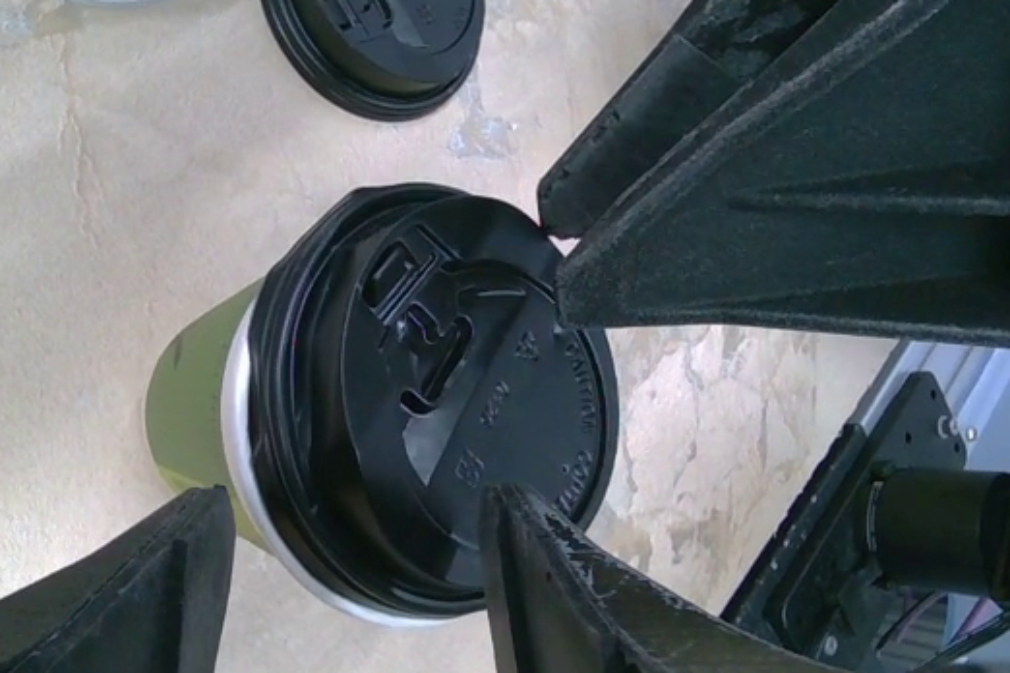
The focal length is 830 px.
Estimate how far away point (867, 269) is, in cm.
13.8
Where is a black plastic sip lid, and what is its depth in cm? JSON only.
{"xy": [434, 397], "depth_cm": 16.4}
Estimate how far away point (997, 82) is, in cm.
11.6
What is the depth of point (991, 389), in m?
0.54
